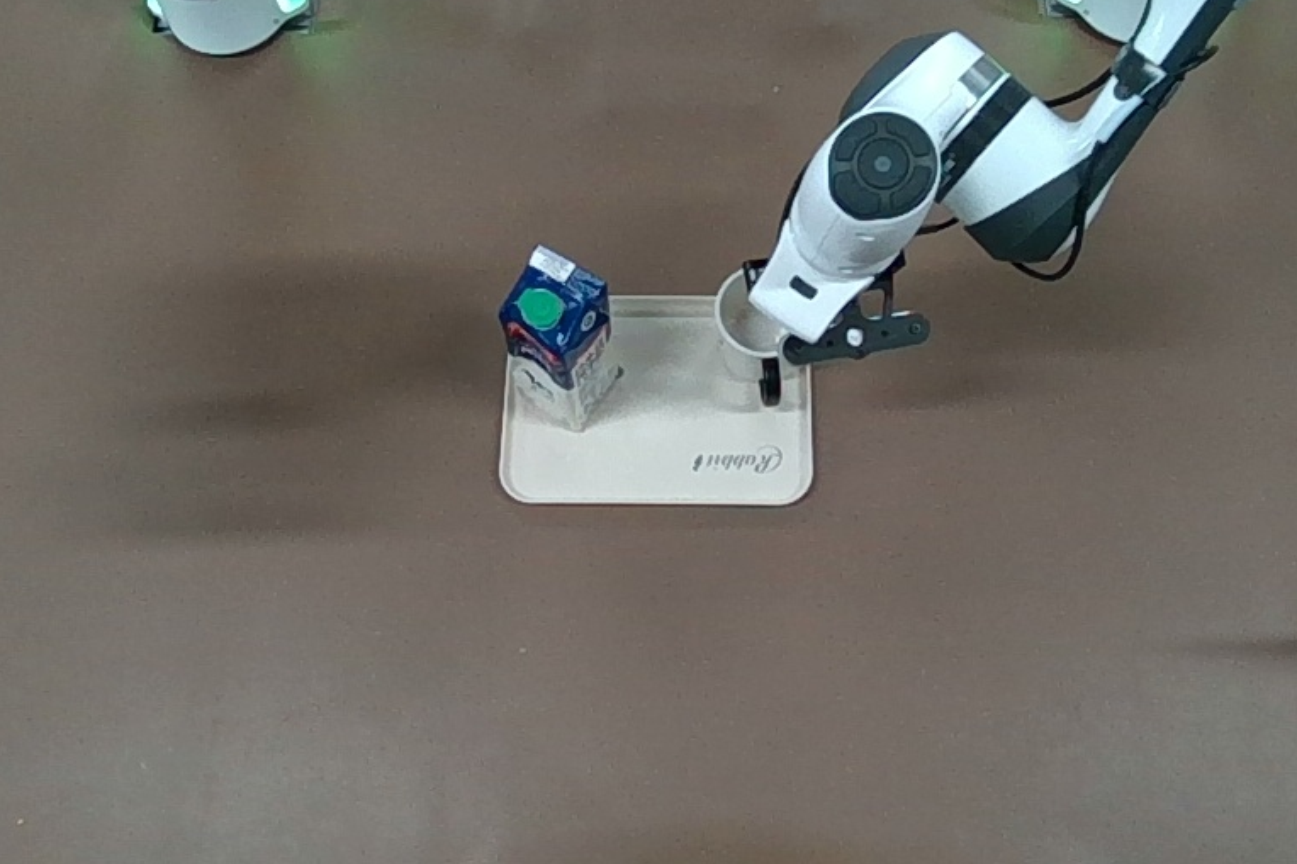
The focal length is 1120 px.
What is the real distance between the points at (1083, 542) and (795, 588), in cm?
28.0
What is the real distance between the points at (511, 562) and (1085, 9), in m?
0.881
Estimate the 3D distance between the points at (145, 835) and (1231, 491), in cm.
105.6
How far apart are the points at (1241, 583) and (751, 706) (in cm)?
47.6
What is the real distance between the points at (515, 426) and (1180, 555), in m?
0.653
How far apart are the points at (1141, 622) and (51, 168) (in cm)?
122.7
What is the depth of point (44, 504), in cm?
110.5
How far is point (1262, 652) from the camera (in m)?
1.031
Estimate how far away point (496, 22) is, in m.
1.288
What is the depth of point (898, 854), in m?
0.973
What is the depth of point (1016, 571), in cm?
105.9
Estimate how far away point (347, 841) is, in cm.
98.9
